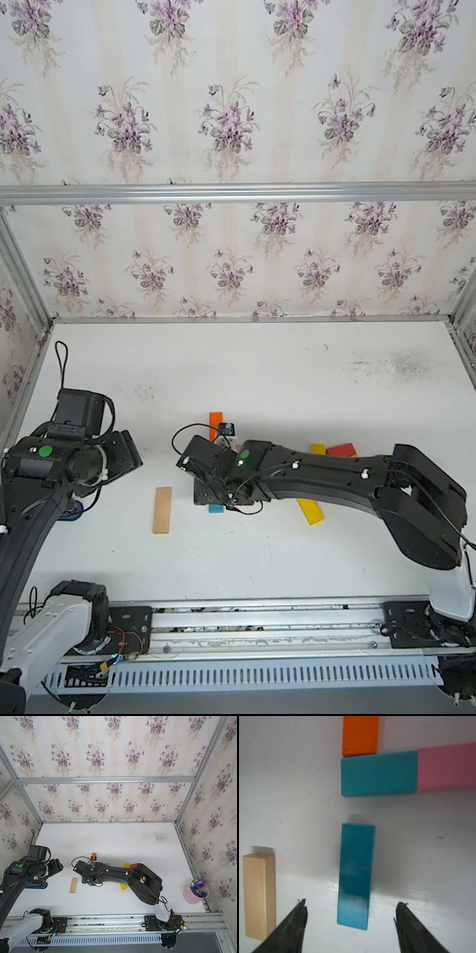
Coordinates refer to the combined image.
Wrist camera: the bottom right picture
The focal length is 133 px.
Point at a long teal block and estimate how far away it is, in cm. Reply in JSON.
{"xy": [354, 870], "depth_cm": 11.8}
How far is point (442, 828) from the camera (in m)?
0.111
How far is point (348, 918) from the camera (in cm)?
12.3
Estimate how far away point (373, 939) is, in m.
0.135
